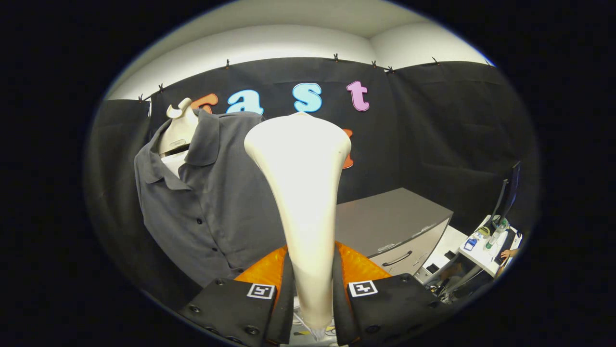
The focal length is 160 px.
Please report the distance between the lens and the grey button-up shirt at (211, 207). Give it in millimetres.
284
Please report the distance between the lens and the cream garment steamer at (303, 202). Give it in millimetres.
106
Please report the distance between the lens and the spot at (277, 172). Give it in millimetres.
110
